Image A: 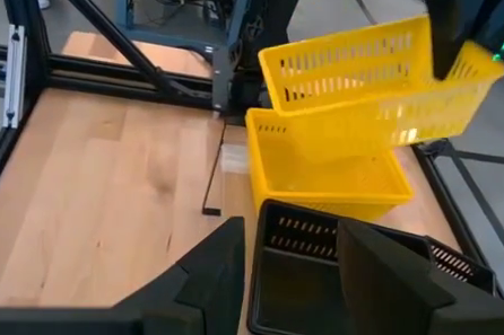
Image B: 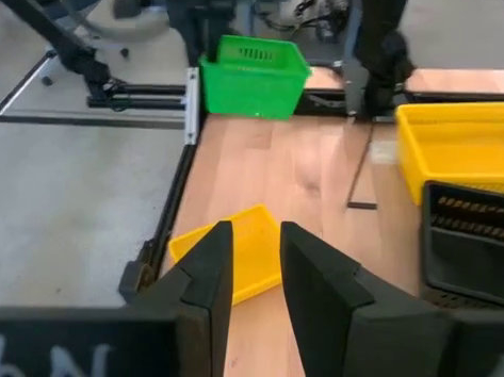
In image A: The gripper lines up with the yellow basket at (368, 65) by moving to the right.
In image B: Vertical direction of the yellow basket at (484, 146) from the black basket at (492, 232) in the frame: up
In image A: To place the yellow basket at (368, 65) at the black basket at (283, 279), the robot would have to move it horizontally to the left in the image.
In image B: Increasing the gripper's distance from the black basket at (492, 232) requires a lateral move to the left.
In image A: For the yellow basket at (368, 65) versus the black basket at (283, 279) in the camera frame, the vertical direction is up.
